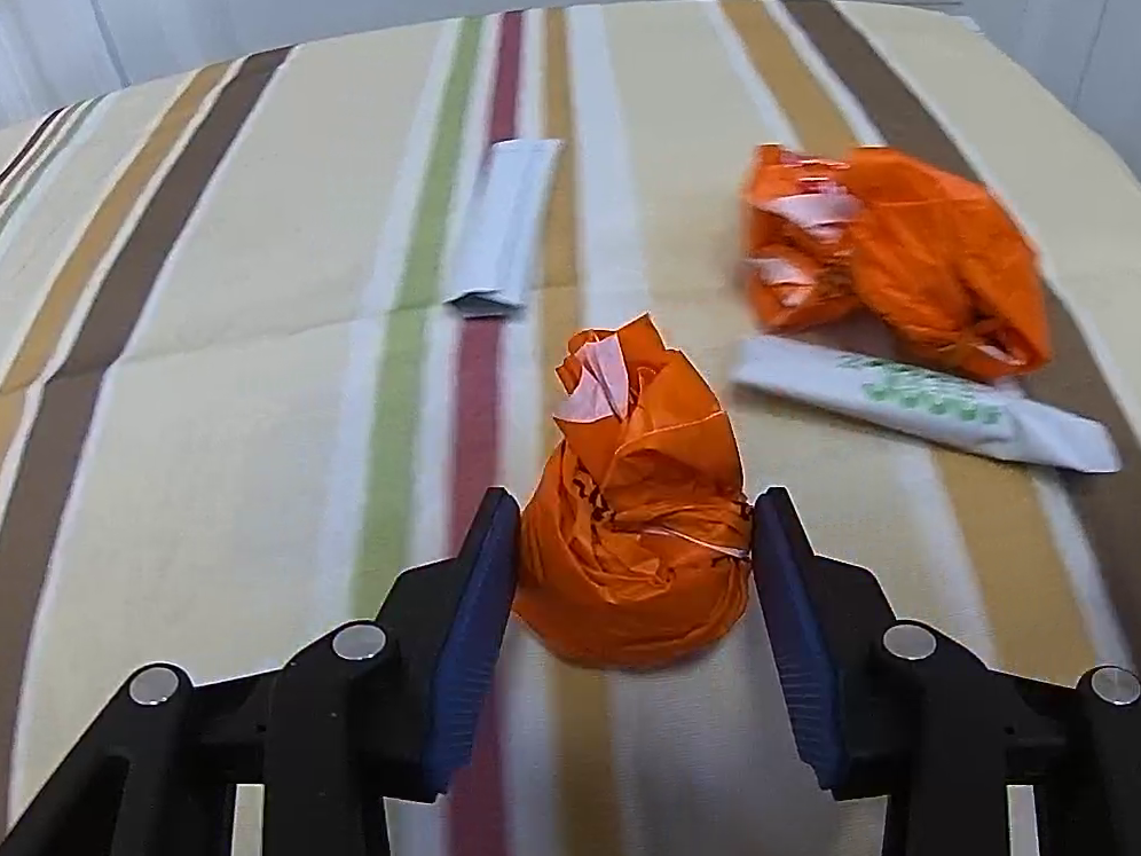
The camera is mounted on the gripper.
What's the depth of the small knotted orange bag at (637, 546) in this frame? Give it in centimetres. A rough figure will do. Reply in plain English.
Measured from the camera, the small knotted orange bag at (637, 546) is 11 cm away.
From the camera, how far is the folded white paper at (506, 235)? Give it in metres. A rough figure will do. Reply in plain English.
The folded white paper at (506, 235) is at a depth of 0.20 m.
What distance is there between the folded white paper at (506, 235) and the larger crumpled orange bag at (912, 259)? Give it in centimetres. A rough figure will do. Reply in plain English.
Taking depth into account, the folded white paper at (506, 235) and the larger crumpled orange bag at (912, 259) are 11 cm apart.
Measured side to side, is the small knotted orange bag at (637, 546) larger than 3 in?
no
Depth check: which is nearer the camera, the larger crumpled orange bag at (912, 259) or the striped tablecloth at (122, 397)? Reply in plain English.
In the comparison between the larger crumpled orange bag at (912, 259) and the striped tablecloth at (122, 397), the closer to the camera is the larger crumpled orange bag.
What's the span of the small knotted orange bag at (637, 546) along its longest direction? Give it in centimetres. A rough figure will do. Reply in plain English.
The estimate for the length of the small knotted orange bag at (637, 546) is 6 cm.
